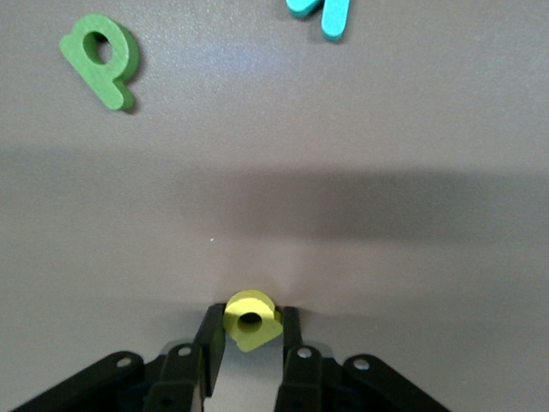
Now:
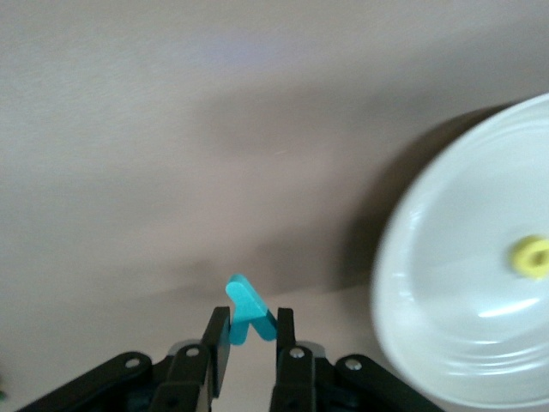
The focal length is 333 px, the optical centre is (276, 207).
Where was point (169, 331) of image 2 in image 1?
[428, 80]
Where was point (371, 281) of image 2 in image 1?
out of view
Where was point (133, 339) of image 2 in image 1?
[368, 74]
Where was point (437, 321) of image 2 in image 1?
out of view
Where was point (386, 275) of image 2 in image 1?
out of view
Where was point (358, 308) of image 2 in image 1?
out of view
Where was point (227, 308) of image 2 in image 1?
on the gripper
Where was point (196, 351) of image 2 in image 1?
on the gripper
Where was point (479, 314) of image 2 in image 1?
out of view
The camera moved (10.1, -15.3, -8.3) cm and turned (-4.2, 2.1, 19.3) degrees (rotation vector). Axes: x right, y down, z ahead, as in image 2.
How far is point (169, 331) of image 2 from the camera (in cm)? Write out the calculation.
In image 1: (428, 80)
Lens distortion: small
With the camera's turn undone = (428, 80) rotated by (4.2, -2.1, -19.3) degrees = (364, 11)
Disparity in y = 11 - 331 = -320 px
Pixels from centre = 11 - 207 = -196 px
Depth = (focal length × move down - pixels from centre × move ahead) / disparity = (333 × (-15.3) - (-196) × (-8.3)) / (-320) = (-5094.9 - 1626.8) / (-320) = -6721.7 / (-320) = 21.0 cm
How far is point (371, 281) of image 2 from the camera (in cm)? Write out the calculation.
In image 1: out of view, so can't triangulate
Depth ≈ 20.6 cm
